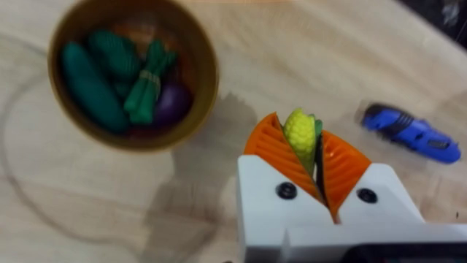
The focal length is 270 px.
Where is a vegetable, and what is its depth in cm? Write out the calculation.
Position in the image: (174, 102)
Edges: (157, 101), (187, 112)
Apparent span = sqrt((187 - 157)^2 + (112 - 101)^2) = 32 px
Physical span: about 3.6 cm
Depth = focal length * physical span / apparent span = 270 * 3.6 / 32 = 30.4 cm
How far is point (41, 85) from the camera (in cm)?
29.2
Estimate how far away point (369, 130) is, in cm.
44.7
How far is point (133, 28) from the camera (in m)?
0.308
